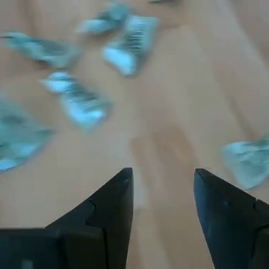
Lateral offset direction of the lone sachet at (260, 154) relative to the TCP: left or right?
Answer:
right
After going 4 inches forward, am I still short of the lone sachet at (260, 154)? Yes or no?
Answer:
no
